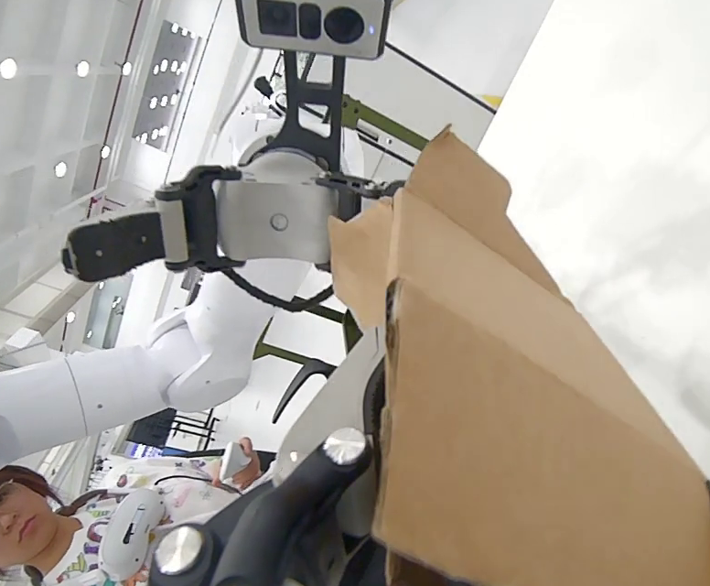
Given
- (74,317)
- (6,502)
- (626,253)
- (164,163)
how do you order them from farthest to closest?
(164,163) → (74,317) → (6,502) → (626,253)

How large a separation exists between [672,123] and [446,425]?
34.9 cm

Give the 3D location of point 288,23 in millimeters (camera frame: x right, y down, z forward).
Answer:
(-30, -120, 202)

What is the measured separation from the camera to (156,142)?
6.424 metres

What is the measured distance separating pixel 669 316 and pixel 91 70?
280.93 inches

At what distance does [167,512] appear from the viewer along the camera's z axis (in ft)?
2.780

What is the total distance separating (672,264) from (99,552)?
95.6cm

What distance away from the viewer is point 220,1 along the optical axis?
596.4 centimetres

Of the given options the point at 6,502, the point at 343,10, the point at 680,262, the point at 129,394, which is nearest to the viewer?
the point at 343,10

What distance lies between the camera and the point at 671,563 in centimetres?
6.1

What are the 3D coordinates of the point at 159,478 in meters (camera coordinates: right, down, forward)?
(-0.393, 0.369, 0.900)

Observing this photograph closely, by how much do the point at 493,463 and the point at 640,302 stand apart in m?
0.275

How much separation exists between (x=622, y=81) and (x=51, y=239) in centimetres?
712.9

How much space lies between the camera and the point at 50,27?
4.936 m

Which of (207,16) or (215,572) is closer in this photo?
(215,572)

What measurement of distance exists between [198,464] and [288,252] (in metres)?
0.849

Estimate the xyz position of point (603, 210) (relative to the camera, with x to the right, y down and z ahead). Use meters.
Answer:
(0.202, -0.070, 0.333)

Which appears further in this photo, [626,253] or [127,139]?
[127,139]

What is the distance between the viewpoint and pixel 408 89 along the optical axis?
5.100 feet

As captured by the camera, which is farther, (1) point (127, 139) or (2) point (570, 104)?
(1) point (127, 139)

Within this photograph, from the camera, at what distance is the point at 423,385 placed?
68mm

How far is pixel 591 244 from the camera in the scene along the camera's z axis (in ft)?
1.097

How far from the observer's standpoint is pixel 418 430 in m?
0.061
